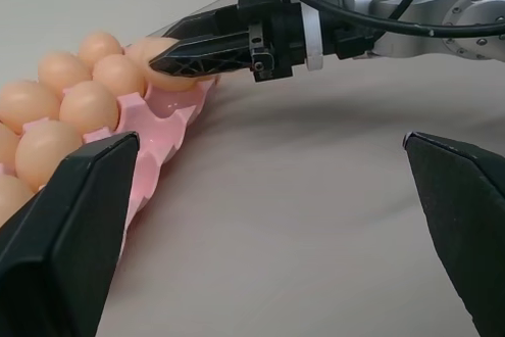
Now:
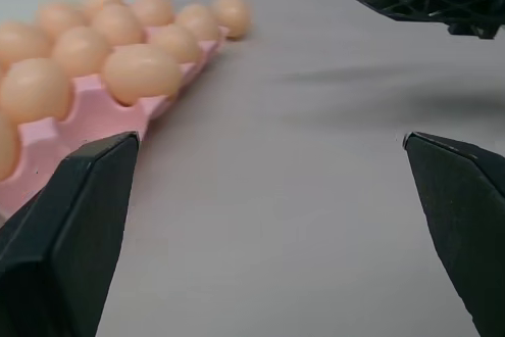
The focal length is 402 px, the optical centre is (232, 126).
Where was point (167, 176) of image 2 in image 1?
[181, 220]
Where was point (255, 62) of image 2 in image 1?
[252, 93]
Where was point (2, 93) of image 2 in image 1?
[19, 158]
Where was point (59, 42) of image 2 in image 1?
[66, 99]
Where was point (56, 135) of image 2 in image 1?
hidden
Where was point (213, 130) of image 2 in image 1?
[220, 168]
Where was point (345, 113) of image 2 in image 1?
[343, 138]
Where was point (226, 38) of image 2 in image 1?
hidden
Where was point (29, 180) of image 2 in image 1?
hidden
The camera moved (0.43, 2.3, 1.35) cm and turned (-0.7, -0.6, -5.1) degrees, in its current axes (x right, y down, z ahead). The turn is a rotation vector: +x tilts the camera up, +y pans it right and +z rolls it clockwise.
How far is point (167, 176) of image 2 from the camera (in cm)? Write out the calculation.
Same point in image 1: (181, 220)
Lens distortion: small
Corrected for the turn = (181, 220) rotated by (0.7, 0.6, 5.1) degrees = (178, 210)
Shift in y = 210 - 176 = 34 px
Pixels from centre = 210 - 126 = 84 px
Depth = (focal length * move down - pixels from centre * move ahead) / shift = (402 * 2.3 - 84 * 1.35) / 34 = (924.6 - 113.4) / 34 = 811.2 / 34 = 23.9 cm
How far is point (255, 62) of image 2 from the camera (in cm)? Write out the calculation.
Same point in image 1: (252, 93)
Lens distortion: small
Corrected for the turn = (252, 93) rotated by (0.7, 0.6, 5.1) degrees = (259, 90)
Shift in y = 90 - 62 = 28 px
Pixels from centre = 90 - 126 = -36 px
Depth = (focal length * move down - pixels from centre * move ahead) / shift = (402 * 2.3 - (-36) * 1.35) / 28 = (924.6 - (-48.6)) / 28 = 973.2 / 28 = 34.8 cm
